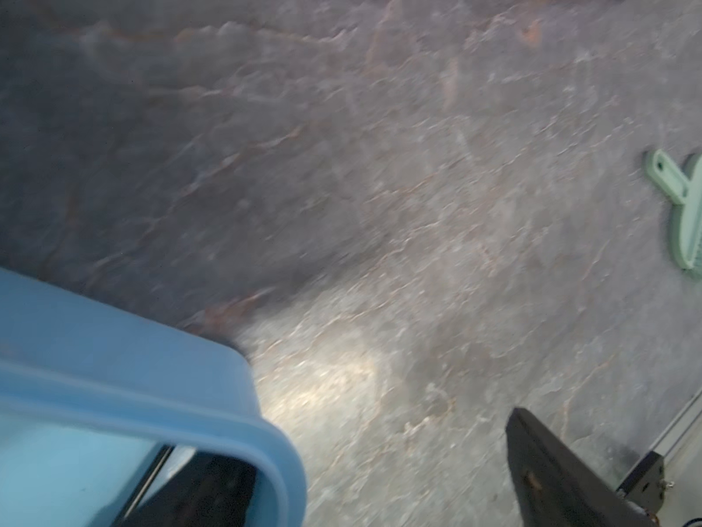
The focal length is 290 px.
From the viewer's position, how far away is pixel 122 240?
116mm

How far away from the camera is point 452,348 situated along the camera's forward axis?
0.179 meters

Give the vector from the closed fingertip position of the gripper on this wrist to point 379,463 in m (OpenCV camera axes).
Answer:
(0.009, 0.057, 0.072)

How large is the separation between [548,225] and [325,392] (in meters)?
0.185

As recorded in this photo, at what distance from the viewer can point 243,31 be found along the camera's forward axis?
122 mm

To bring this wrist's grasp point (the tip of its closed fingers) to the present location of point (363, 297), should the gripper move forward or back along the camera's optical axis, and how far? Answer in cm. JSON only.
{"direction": "forward", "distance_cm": 5.8}

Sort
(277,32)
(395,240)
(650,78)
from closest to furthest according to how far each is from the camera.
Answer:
(277,32) < (395,240) < (650,78)

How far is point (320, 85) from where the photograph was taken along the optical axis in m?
0.135

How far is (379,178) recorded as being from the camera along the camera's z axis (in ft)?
0.492

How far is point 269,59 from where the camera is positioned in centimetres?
12.6

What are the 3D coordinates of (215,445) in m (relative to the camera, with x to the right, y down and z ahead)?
(-0.029, 0.037, 0.068)

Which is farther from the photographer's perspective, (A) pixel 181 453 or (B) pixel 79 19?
(A) pixel 181 453

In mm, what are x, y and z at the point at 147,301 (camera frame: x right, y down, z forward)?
(-77, 13, 120)

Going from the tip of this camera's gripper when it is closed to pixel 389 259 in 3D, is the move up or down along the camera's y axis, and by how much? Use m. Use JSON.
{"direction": "up", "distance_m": 0.051}

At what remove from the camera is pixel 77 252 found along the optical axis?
0.112 meters

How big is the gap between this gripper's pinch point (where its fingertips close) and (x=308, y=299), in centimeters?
6.4

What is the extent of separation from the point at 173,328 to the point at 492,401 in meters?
0.196

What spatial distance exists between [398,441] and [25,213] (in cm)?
18.7

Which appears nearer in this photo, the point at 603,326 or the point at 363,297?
the point at 363,297

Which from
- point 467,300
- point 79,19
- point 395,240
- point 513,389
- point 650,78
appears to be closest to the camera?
point 79,19

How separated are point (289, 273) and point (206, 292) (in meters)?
0.034

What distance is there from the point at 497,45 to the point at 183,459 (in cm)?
25.8

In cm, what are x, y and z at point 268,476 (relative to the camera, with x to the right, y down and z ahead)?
(-2.0, 4.8, 7.4)

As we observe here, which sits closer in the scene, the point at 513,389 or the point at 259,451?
the point at 259,451

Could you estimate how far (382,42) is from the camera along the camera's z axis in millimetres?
143

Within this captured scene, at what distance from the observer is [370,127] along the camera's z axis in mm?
145

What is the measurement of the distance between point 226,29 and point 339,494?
0.692 ft
